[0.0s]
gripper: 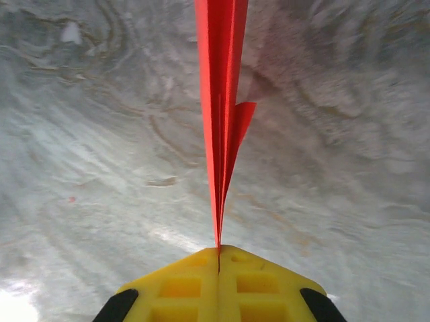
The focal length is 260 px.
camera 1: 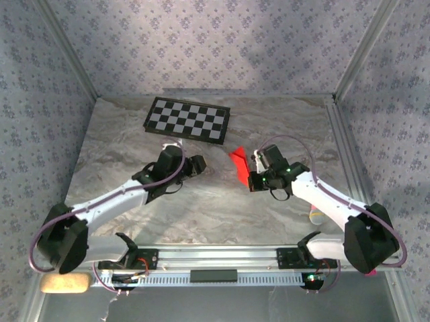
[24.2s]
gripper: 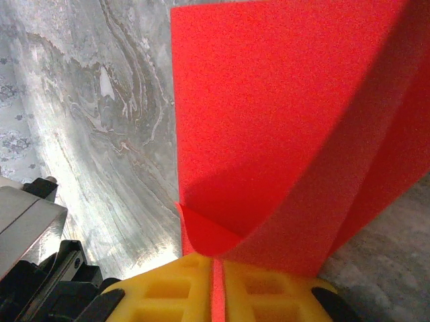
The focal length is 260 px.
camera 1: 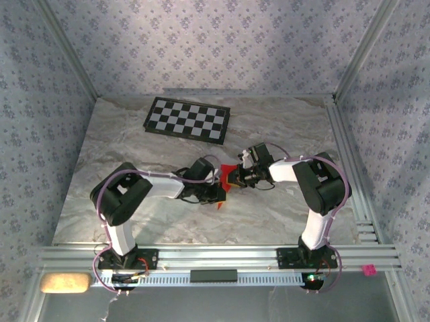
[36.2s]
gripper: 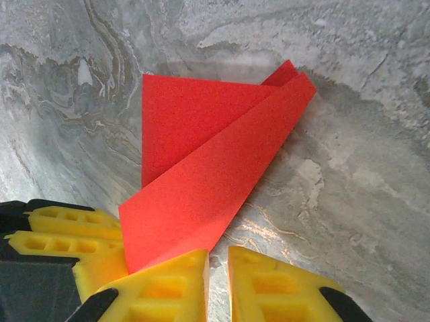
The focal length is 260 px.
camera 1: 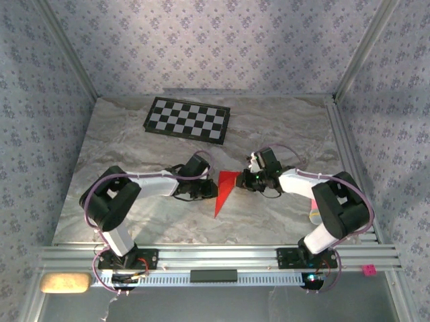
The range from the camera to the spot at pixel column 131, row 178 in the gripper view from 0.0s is 20.2 centimeters.
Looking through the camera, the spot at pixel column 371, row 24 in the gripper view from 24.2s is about 4.6 centimeters away.
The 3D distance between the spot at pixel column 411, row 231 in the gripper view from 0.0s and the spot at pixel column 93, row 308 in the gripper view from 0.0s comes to 24.0 centimeters.
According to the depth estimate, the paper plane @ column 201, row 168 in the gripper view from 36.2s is 11.0 centimeters from the camera.
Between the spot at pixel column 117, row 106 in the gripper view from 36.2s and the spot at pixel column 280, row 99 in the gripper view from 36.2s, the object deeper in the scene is the spot at pixel column 117, row 106 in the gripper view from 36.2s.
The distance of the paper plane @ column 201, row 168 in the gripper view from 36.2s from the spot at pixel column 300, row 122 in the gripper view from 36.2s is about 4.3 centimeters.
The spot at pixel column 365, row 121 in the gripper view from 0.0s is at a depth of 14.8 centimeters.
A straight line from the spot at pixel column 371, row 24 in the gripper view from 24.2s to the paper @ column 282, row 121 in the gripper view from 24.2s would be 2.5 centimeters long.
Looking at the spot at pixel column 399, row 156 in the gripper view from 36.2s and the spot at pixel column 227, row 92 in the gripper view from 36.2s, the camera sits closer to the spot at pixel column 399, row 156 in the gripper view from 36.2s.
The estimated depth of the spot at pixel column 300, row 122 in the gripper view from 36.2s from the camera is 9.0 centimeters.
